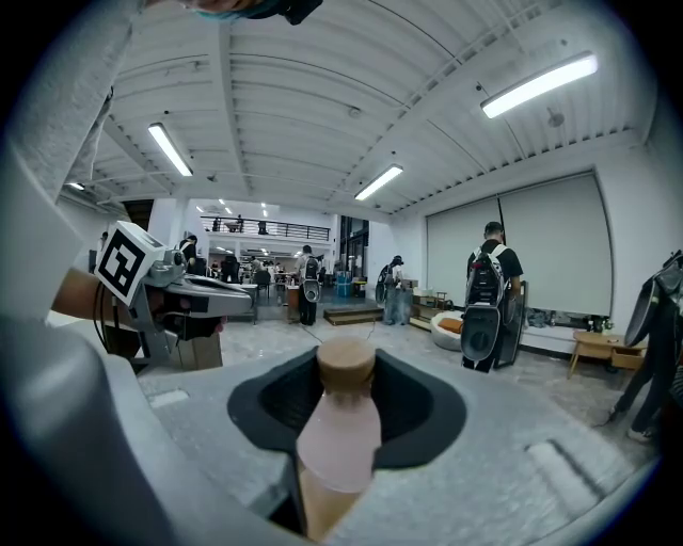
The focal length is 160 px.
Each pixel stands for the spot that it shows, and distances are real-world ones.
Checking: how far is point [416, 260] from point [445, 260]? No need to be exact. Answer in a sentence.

The vector from point [416, 260] to point [445, 260] has a length of 78 cm.

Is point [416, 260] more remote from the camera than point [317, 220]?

No

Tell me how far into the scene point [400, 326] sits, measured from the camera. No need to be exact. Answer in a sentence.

In this image, the depth of point [400, 326] is roughly 347 cm.

